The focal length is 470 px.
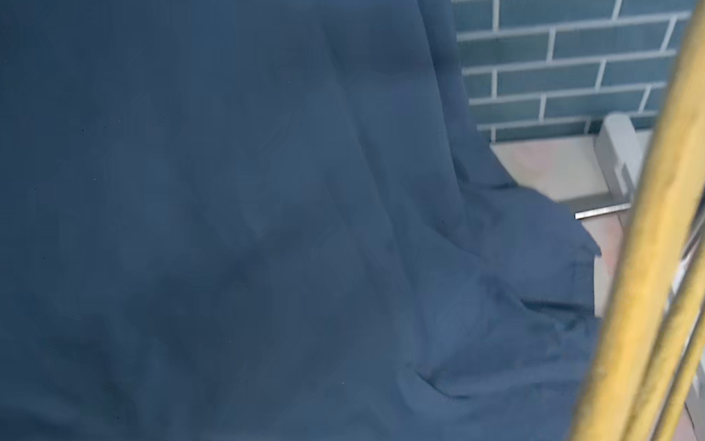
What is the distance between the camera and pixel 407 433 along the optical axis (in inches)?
15.15

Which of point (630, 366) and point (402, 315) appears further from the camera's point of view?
point (402, 315)

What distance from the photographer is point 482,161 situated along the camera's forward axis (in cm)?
50.1

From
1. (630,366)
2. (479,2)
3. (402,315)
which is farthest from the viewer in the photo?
(479,2)

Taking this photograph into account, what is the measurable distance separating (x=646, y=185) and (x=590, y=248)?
1.526ft

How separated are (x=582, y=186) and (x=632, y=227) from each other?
0.53m

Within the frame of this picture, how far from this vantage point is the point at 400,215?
37.7 cm

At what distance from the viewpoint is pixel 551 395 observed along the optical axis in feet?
1.27

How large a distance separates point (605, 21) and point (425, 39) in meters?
0.24

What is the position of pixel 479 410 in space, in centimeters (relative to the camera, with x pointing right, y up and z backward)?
(11.5, -16.3, -39.5)

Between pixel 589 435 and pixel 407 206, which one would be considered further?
pixel 407 206

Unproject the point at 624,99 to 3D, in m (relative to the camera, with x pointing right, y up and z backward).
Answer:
(0.317, 0.132, -0.528)

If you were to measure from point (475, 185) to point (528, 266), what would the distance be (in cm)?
9.8

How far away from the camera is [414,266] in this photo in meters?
0.40

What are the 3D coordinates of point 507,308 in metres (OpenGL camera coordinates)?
(0.156, -0.083, -0.444)

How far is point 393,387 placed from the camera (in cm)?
36.9

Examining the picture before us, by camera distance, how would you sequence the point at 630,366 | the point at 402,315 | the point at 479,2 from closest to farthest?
the point at 630,366 < the point at 402,315 < the point at 479,2

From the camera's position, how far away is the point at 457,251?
0.45 metres

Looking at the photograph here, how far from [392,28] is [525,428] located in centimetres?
32.4

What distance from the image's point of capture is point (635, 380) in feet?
0.20

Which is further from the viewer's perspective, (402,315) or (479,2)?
(479,2)

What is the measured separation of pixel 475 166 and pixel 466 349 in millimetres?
184

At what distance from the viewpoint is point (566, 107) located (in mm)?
544
